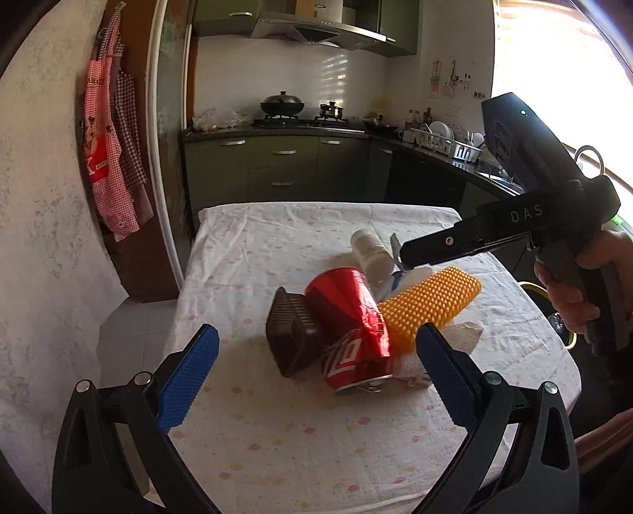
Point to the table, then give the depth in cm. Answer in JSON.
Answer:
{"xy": [277, 455], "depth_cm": 15.0}

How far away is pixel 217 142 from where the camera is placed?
125.7 centimetres

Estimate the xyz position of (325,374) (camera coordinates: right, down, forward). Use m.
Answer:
(0.010, 0.096, 0.189)

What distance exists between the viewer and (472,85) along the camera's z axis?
3.587 ft

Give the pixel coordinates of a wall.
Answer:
(40,237)

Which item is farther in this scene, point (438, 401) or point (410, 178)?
point (410, 178)

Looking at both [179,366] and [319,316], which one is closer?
[179,366]

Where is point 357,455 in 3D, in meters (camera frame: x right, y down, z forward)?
(0.036, 0.163, 0.153)

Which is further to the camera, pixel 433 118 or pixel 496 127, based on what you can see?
pixel 433 118

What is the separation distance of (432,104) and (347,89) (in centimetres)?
74.4

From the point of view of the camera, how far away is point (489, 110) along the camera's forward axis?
0.386 ft

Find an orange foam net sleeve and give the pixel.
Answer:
[431, 301]

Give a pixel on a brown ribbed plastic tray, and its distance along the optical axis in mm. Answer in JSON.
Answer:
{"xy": [293, 330], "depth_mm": 200}

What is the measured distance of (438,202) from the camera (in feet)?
3.679

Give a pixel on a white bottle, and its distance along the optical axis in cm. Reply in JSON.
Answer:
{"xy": [370, 253], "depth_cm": 32.9}

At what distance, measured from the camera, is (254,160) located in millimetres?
1405

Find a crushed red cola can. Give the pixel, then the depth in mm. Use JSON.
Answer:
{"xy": [350, 320], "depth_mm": 192}

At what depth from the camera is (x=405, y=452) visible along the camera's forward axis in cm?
15.3

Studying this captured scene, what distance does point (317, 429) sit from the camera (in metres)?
0.173

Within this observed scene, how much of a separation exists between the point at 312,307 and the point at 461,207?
107.8cm

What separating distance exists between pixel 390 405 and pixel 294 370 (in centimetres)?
9.9

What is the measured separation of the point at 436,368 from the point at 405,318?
12.2 cm

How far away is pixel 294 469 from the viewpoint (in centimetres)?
14.1
